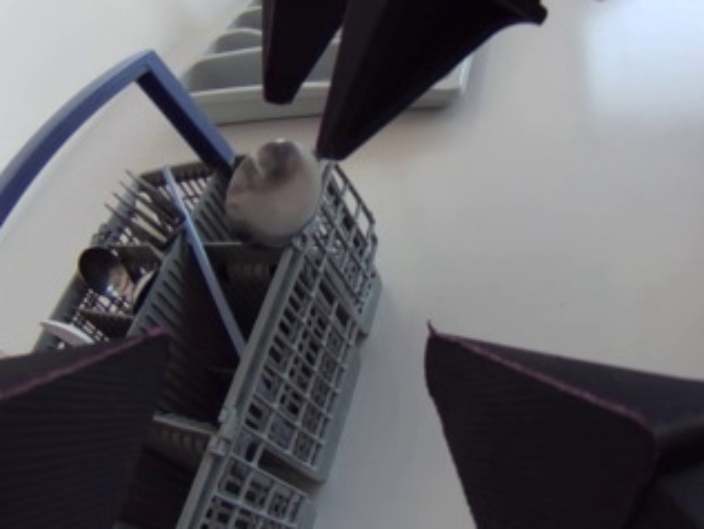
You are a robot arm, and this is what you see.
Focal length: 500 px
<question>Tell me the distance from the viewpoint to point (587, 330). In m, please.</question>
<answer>From where the picture was taken, point (587, 330) is about 0.279 meters away.</answer>
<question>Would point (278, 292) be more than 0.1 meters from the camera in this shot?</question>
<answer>yes</answer>
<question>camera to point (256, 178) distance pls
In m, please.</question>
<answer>Along the camera's viewing axis, point (256, 178) is 0.180 meters out.</answer>
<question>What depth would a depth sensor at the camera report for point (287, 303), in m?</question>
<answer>Point (287, 303) lies at roughly 0.221 meters from the camera.</answer>
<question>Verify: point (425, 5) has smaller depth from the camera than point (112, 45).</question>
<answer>yes</answer>
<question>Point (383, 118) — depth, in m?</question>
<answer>Point (383, 118) appears at a camera distance of 0.151 meters.</answer>
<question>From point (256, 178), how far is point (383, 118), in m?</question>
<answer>The Euclidean distance from point (256, 178) to point (383, 118) measures 0.055 meters.</answer>
